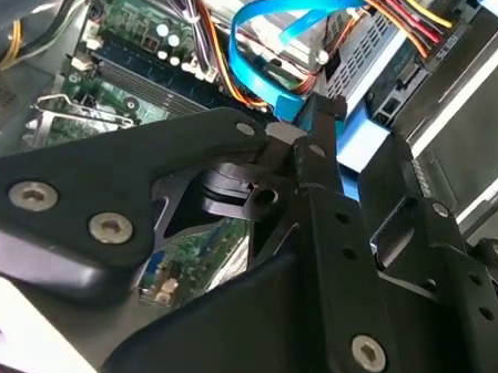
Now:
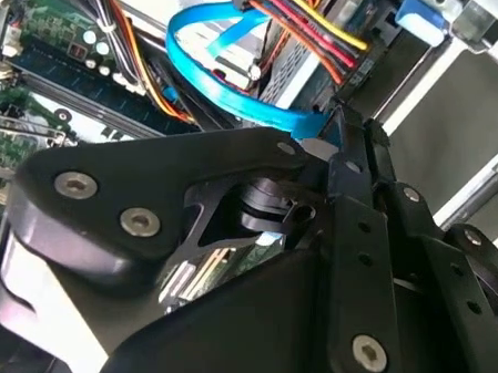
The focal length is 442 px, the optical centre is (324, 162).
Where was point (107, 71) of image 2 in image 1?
[176, 61]
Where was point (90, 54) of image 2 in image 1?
[161, 46]
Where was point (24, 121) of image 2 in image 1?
[97, 109]
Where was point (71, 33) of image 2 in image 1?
[144, 27]
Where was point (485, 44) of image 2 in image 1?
out of view
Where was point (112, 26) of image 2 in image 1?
[197, 17]
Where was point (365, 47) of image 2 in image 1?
[450, 25]
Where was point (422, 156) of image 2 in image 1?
[472, 132]
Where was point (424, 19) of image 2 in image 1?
out of view
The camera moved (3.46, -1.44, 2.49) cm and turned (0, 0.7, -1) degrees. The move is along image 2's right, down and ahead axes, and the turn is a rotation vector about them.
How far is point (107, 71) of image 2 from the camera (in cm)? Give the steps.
Same point in image 1: (176, 61)
Lens distortion: small
Corrected for the turn = (176, 61) rotated by (0, -0.7, 1) degrees = (172, 58)
Parallax in x = 172 − 107 = 65 px
Pixels from centre = 172 − 324 = -152 px
Depth = (focal length × move right − pixels from centre × move ahead) ÷ parallax = (442 × 3.46 − (-152) × 2.49) ÷ 65 = (1529.32 − (-378.48)) ÷ 65 = 1907.8 ÷ 65 = 29.4 cm
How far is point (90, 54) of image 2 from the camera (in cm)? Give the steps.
Same point in image 1: (161, 46)
Lens distortion: small
Corrected for the turn = (161, 46) rotated by (0, -0.7, 1) degrees = (157, 43)
Parallax in x = 157 − 90 = 67 px
Pixels from centre = 157 − 324 = -167 px
Depth = (focal length × move right − pixels from centre × move ahead) ÷ parallax = (442 × 3.46 − (-167) × 2.49) ÷ 67 = (1529.32 − (-415.83)) ÷ 67 = 1945.15 ÷ 67 = 29.0 cm
